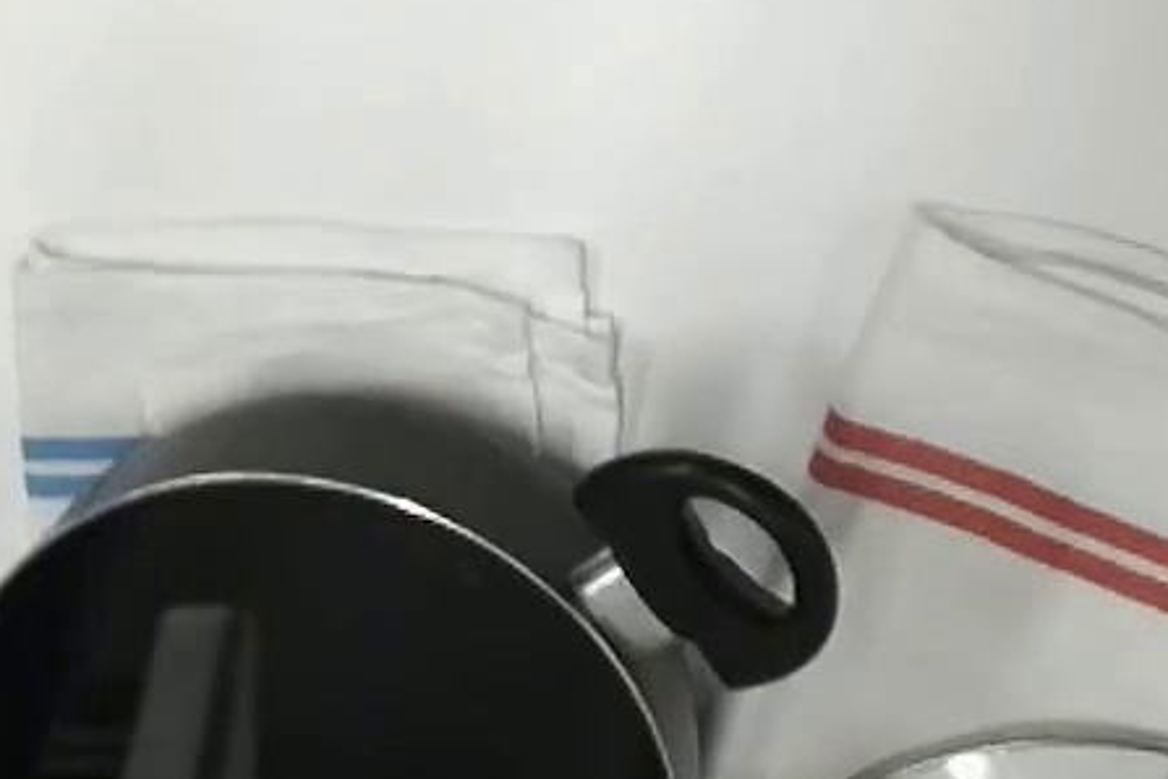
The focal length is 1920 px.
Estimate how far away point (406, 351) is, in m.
0.660
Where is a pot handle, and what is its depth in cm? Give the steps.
Location: (759, 628)
Edge pixels: (624, 457), (820, 653)
Size in the image = sqrt((820 - 624)^2 + (653 - 457)^2) = 277 px
Real size: about 7.8 cm
Depth = focal length * real size / size in the image = 1920 * 7.8 / 277 = 54.1 cm
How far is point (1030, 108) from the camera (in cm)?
58.8
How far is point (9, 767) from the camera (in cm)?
63.4
